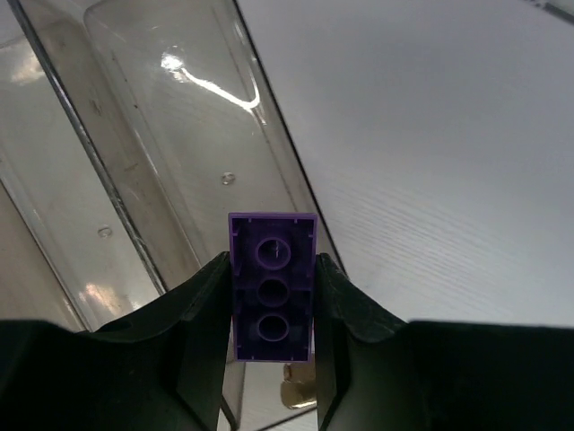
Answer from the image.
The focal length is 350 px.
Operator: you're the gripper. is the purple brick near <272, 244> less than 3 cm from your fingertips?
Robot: Yes
